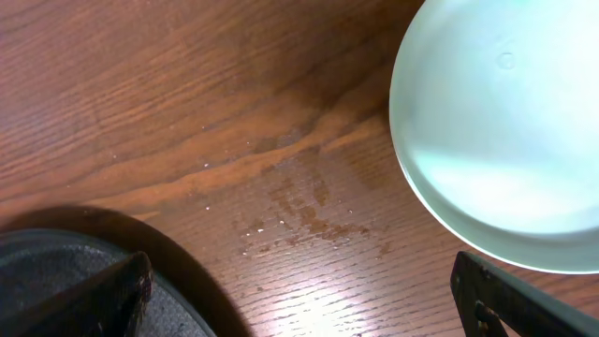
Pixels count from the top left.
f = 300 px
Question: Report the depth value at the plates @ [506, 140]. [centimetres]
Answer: ~19.0 cm

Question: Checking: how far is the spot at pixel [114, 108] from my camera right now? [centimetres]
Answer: ~25.2 cm

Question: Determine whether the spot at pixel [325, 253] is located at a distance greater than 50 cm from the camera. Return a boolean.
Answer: False

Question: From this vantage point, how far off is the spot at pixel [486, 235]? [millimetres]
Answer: ~183 mm

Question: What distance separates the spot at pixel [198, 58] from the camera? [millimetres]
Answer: ~237 mm

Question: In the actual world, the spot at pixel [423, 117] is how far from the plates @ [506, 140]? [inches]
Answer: ~2.1 in

